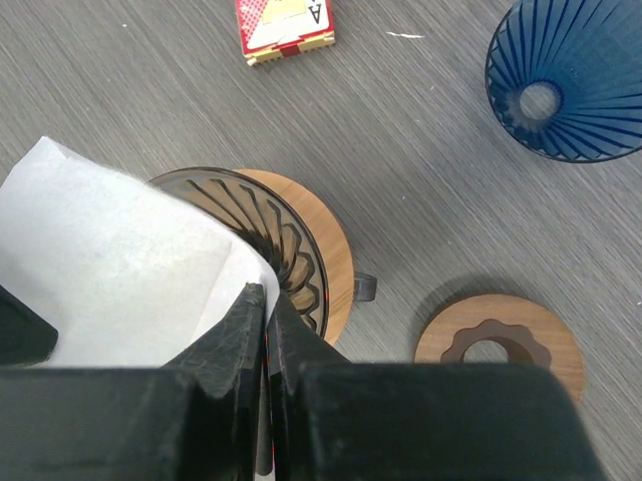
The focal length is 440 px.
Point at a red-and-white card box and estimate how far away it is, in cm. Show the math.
Location: (284, 22)
Edge pixels: (239, 33), (332, 20)
Span in pixels = √((332 - 239)² + (33 - 20)²) = 94 px
Actual span ≈ 6.6 cm
Distance = focal length × actual span / span in pixels = 440 × 6.6 / 94 = 30.9 cm
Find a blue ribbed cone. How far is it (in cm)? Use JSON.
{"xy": [596, 75], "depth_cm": 24.6}
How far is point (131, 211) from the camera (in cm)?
16.0
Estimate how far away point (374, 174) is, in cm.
31.2
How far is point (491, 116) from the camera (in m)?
0.294
